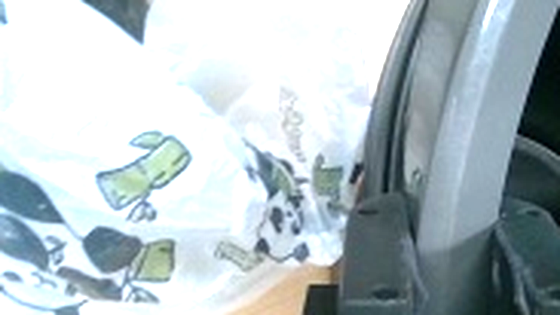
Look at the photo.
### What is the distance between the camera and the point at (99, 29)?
About 21.5 cm.

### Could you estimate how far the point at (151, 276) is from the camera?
About 25.3 cm.

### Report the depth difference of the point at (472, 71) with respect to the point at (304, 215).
About -18.5 cm.

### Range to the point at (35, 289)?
About 26.1 cm.

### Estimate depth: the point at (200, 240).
About 25.1 cm.

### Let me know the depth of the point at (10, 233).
About 24.1 cm.

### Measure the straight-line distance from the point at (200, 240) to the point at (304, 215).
About 4.4 cm.

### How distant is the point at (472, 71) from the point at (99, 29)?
About 15.5 cm.

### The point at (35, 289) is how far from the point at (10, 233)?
About 3.1 cm.

